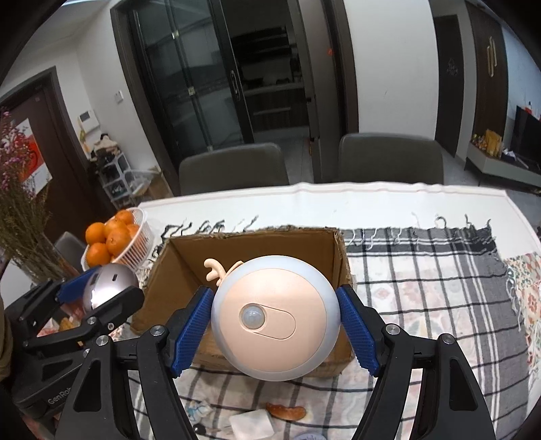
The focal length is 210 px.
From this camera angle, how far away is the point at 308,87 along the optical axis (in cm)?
118.0

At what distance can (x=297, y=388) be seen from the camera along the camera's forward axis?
0.230 metres

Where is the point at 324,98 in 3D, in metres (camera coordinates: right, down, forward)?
(0.354, -0.935, 1.203)

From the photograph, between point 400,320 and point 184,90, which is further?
point 184,90

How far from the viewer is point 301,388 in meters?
0.228

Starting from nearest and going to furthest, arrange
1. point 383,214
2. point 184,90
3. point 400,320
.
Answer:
point 400,320, point 383,214, point 184,90

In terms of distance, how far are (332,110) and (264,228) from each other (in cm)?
124.4

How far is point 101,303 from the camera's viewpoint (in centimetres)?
10.2

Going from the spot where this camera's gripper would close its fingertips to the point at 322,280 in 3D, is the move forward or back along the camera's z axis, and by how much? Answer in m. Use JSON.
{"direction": "back", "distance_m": 0.029}

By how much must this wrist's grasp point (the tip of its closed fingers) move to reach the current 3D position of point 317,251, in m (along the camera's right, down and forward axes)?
(0.052, -0.015, 0.121)

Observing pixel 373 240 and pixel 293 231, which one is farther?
pixel 373 240

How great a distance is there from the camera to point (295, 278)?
0.320 ft

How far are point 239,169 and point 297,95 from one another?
2749mm

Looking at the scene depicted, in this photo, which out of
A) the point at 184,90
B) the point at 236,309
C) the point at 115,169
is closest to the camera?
the point at 236,309

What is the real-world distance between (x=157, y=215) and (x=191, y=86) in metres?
1.113

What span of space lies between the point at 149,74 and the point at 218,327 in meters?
1.784

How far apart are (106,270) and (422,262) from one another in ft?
1.521

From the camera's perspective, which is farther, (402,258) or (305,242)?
(402,258)

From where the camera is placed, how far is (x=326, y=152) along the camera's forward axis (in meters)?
1.517

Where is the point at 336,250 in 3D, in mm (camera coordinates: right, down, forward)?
(72, 20, 230)

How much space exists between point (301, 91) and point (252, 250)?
123.05 inches

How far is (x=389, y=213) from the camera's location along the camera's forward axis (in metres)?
0.430

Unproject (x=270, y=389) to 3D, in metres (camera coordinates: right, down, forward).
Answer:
(-0.004, 0.219, 0.234)

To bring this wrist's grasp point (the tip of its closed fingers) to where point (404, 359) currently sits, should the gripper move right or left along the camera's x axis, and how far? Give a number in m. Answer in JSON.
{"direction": "right", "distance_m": 0.044}

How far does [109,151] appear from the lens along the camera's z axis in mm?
1232

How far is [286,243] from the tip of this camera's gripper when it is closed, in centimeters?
12.0

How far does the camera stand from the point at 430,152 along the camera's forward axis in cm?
48.0
